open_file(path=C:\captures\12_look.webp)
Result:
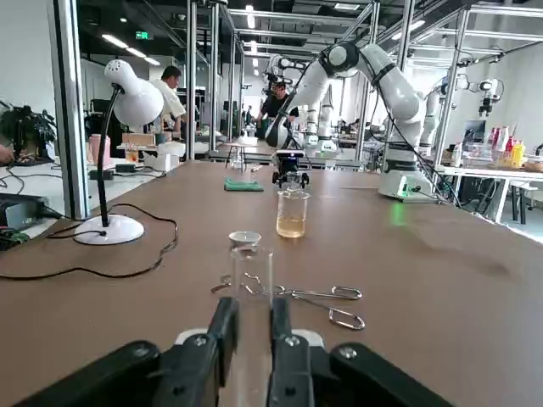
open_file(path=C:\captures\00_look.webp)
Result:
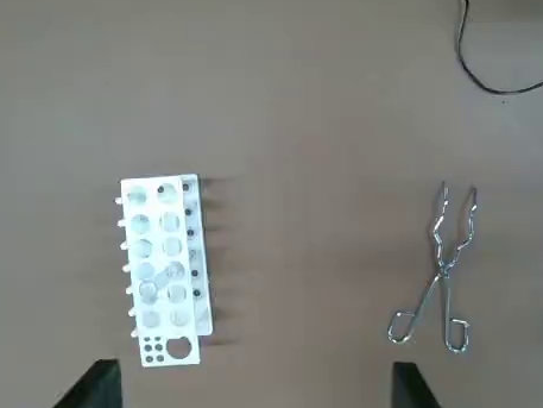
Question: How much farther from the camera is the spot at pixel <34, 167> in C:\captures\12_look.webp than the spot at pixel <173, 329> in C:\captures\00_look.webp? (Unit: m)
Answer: 0.929

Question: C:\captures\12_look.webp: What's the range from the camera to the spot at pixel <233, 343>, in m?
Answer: 0.141

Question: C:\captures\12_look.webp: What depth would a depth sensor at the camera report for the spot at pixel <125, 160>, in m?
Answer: 1.814

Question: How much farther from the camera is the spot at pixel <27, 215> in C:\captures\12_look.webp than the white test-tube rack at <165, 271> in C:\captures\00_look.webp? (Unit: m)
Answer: 0.213

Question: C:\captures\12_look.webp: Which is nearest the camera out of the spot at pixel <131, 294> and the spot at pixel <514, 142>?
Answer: spot at pixel <131, 294>

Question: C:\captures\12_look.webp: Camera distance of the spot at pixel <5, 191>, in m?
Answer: 1.046

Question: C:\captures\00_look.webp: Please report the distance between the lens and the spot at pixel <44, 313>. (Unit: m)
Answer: 0.645

